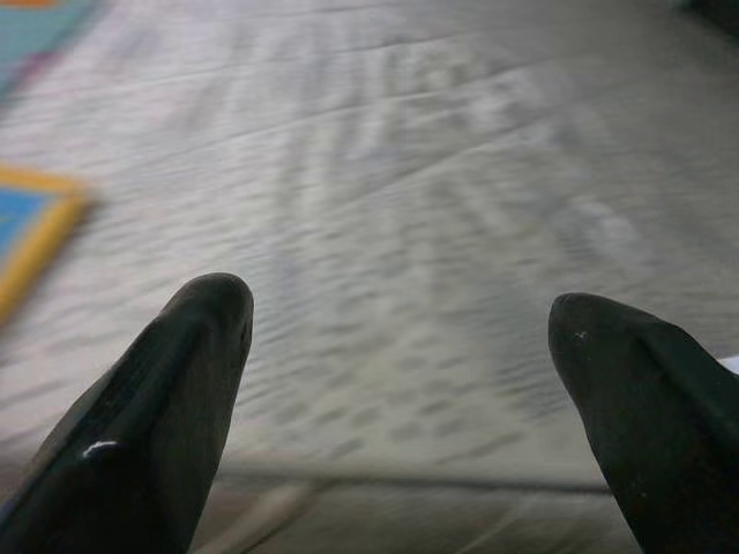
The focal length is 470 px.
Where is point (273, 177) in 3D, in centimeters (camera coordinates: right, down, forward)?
(-6.8, -6.8, 31.5)

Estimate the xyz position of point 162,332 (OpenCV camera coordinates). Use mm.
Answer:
(-33, 8, 72)

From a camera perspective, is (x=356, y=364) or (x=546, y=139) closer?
(x=356, y=364)

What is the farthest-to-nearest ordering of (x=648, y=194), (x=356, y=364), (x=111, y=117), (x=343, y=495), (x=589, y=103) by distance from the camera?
(x=589, y=103)
(x=648, y=194)
(x=111, y=117)
(x=356, y=364)
(x=343, y=495)

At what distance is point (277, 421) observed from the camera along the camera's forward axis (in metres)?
0.20

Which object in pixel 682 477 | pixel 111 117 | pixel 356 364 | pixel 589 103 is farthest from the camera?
pixel 589 103

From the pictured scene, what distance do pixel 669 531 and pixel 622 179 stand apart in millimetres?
456

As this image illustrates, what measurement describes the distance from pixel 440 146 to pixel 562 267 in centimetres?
15.0

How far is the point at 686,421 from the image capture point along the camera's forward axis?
62mm

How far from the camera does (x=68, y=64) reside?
0.35 metres

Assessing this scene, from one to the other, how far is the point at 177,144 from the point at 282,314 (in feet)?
0.51

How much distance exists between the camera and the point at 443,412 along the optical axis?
0.22 meters

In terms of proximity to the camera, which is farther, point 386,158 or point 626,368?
point 386,158

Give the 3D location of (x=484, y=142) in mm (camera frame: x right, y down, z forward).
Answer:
(99, -124, 429)

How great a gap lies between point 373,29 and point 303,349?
0.47 meters

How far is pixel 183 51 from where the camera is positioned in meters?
0.41

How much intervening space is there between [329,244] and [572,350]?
0.20 metres

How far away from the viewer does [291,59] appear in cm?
44.7

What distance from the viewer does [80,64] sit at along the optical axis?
0.35 m

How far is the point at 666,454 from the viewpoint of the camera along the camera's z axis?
0.215 feet

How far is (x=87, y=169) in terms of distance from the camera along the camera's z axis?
0.28 m

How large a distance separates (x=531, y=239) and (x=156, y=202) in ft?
0.82
